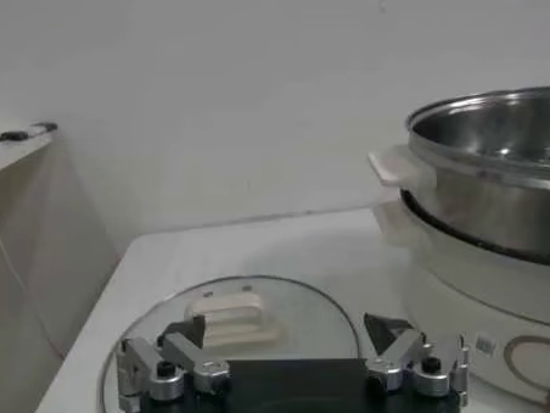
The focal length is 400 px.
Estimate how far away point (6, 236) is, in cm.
75.4
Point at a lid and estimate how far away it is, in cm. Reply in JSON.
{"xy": [274, 319], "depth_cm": 44.2}
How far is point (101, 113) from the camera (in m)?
0.666
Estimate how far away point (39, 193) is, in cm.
72.3
